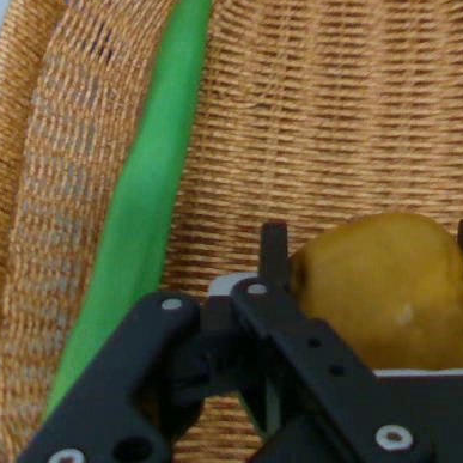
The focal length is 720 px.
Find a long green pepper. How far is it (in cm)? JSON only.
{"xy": [128, 268], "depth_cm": 29.8}
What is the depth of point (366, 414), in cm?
9.8
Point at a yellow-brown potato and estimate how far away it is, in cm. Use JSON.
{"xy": [383, 276], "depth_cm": 16.5}
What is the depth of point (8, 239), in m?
0.30
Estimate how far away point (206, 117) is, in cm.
34.0
